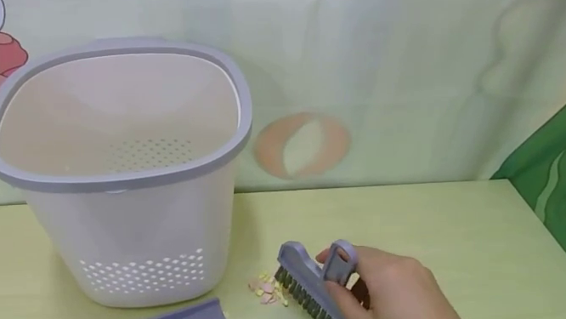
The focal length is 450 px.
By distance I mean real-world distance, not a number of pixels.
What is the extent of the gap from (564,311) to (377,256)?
0.34 m

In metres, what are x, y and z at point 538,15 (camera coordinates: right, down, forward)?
(0.288, -0.183, 0.552)

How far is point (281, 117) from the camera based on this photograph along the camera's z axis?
0.63 meters

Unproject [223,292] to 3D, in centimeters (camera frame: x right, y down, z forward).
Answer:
(-7.8, 19.1, 58.7)

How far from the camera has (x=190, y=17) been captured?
0.49 metres

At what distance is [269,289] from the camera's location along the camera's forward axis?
584 millimetres

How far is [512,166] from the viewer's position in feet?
2.49

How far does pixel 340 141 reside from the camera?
2.228 ft

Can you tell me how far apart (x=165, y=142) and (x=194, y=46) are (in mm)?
184

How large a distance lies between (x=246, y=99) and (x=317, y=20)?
160 mm

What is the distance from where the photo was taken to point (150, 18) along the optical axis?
481 millimetres

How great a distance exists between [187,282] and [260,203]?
0.673 feet

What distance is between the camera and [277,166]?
694 mm

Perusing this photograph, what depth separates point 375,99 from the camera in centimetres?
63.4

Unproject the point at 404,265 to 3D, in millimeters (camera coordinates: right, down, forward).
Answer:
(98, 97, 392)

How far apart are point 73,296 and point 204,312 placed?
16.3 centimetres

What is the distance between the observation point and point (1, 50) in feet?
1.56
